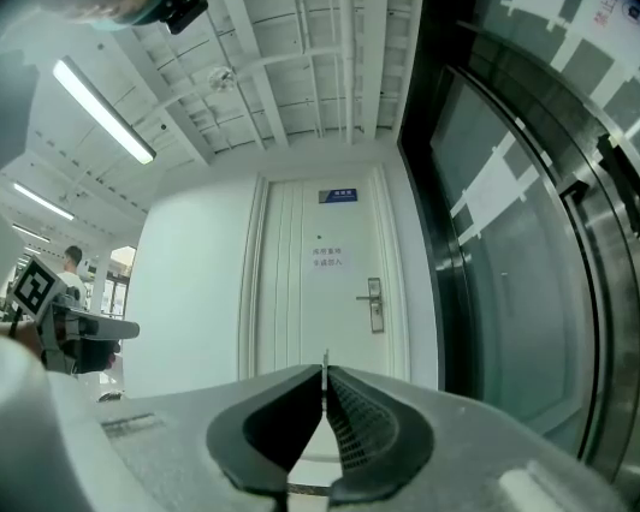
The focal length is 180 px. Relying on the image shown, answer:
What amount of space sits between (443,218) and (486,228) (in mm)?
404

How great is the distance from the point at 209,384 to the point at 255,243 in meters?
1.034

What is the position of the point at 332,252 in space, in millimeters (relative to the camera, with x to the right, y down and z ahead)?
(82, -20, 1179)

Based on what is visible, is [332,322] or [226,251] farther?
[226,251]

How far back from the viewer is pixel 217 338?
1054 millimetres

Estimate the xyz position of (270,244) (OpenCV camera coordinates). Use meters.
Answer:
(-0.361, -0.085, 1.295)

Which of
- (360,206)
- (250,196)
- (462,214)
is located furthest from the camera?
(250,196)

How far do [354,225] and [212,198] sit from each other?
1.341m

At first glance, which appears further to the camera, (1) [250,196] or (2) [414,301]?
(1) [250,196]

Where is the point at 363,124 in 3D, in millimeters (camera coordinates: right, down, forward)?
(390, -1213, 1460)

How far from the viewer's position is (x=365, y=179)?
135.6 centimetres

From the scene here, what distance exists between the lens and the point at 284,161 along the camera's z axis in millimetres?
1568

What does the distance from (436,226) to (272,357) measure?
1289mm

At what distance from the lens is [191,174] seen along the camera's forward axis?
1.837 metres

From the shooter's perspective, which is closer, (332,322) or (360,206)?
(332,322)

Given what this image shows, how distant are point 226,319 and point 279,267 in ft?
1.642

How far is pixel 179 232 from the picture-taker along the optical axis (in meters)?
1.500

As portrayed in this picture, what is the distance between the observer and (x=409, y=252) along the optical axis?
1044mm

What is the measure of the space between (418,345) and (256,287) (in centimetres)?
104.5

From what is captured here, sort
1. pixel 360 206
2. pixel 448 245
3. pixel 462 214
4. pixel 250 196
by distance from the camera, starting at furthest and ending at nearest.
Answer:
pixel 250 196, pixel 360 206, pixel 448 245, pixel 462 214

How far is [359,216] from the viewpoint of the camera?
1.242 meters

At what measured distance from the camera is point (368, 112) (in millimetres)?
1344

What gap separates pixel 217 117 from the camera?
4.802 ft
